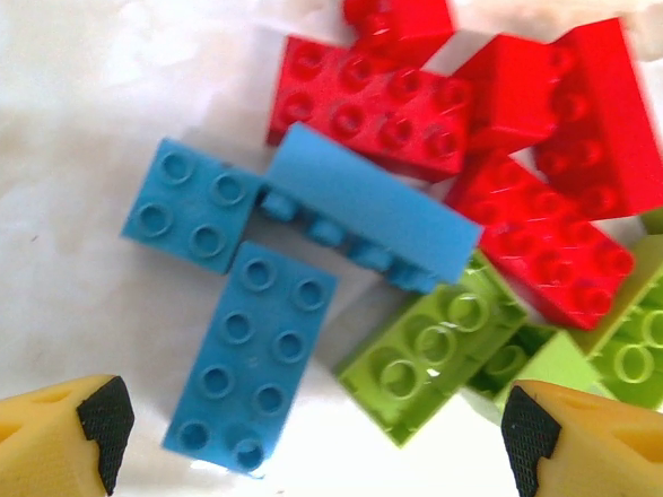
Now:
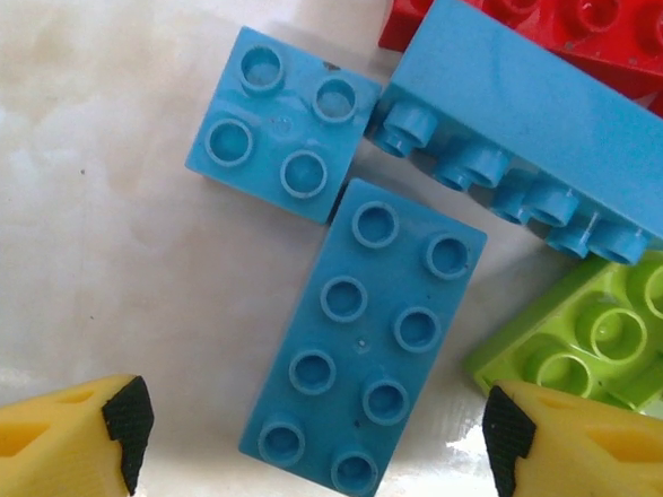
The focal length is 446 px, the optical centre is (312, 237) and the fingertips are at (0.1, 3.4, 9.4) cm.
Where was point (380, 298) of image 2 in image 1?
[264, 326]
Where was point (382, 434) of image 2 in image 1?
[269, 424]
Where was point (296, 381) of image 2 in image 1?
[204, 389]
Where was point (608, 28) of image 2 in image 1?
[409, 142]
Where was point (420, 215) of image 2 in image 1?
[290, 266]
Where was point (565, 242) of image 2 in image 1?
[393, 281]
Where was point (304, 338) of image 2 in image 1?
[210, 358]
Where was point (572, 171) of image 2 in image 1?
[383, 236]
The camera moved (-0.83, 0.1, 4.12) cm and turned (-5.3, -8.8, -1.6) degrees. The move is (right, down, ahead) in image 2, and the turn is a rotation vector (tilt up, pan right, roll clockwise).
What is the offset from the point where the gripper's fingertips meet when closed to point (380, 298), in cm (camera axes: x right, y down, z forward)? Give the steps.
Same point in image 1: (264, 326)
Lens distortion: small
With the camera's turn undone = (264, 326) rotated by (5.3, 8.8, 1.6) degrees = (331, 283)
Shift in x = 331 − 380 = -49 px
Pixels from centre = 331 − 312 = 19 px
Depth = (focal length × move right − pixels from centre × move ahead) / shift = (446 × (-0.83) − 19 × 4.12) / (-49) = (-370.18 − 78.28) / (-49) = -448.46 / (-49) = 9.2 cm
Right of the camera = (x − centre x) × depth / focal length = (380 − 312) × 9.2 / 446 = 1.4 cm
Down from the camera = (y − centre y) × depth / focal length = (298 − 237) × 9.2 / 446 = 1.3 cm
From the fingertips = (right, down, depth) − fingertips = (1.4, 1.3, 9.2) − (0.1, 3.4, 9.4) = (1.3, -2.1, -0.2) cm
Would closing now pinch that exact spot? no
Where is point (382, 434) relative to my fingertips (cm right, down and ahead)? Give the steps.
Same point in image 1: (269, 424)
Lens distortion: small
With the camera's turn undone = (269, 424) rotated by (5.3, 8.8, 1.6) degrees = (334, 376)
Shift in y = 376 − 434 = -58 px
Pixels from centre = 376 − 237 = 139 px
Depth = (focal length × move down − pixels from centre × move ahead) / shift = (446 × 0.1 − 139 × 4.12) / (-58) = (44.6 − 572.68) / (-58) = -528.08 / (-58) = 9.1 cm
Right of the camera = (x − centre x) × depth / focal length = (382 − 312) × 9.1 / 446 = 1.4 cm
Down from the camera = (y − centre y) × depth / focal length = (434 − 237) × 9.1 / 446 = 4.0 cm
From the fingertips = (right, down, depth) − fingertips = (1.4, 4.0, 9.1) − (0.1, 3.4, 9.4) = (1.3, 0.6, -0.3) cm
Would closing now pinch that exact spot? yes
